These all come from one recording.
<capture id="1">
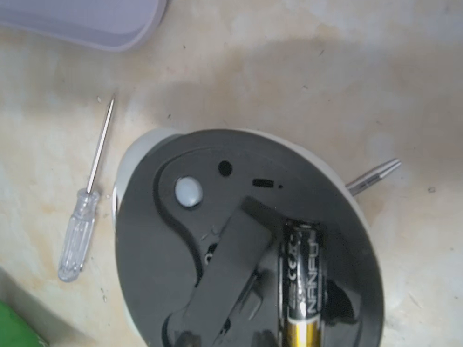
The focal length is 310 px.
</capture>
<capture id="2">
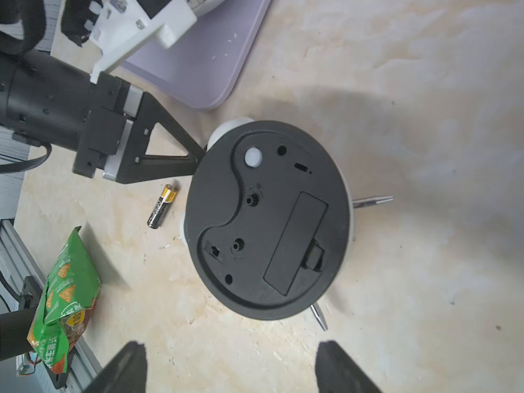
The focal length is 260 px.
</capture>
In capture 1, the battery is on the right.
